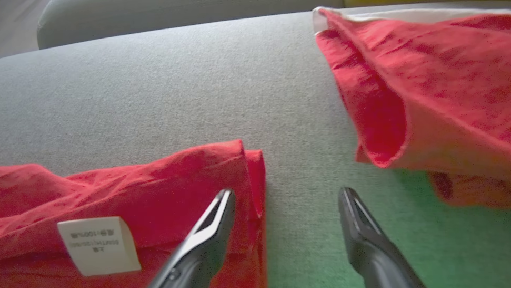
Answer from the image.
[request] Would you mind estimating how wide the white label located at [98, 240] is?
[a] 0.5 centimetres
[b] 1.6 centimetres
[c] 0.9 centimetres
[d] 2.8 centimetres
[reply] d
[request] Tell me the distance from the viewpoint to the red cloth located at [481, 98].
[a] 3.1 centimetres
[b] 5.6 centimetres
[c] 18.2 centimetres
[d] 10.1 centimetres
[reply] d
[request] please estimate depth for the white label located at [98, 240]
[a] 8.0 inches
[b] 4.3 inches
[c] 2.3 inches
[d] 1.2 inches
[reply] b
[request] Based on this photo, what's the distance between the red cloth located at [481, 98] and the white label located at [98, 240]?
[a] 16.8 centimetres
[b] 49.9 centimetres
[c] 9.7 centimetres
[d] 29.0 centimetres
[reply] a
